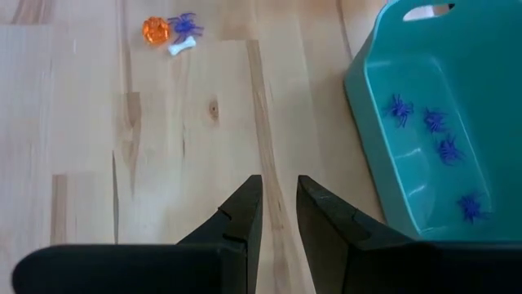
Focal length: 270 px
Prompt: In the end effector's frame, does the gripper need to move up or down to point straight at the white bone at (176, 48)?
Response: Up.

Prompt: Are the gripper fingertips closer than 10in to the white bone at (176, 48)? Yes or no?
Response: Yes.

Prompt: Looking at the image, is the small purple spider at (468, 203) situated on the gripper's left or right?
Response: Right.

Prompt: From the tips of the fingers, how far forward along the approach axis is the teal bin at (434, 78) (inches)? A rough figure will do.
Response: 7in.

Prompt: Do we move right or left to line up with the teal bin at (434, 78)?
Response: Right.

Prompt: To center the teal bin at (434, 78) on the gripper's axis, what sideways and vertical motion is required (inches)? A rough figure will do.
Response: Right: 7in; up: 1in.

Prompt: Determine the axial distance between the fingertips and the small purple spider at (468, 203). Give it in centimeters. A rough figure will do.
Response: 12cm.

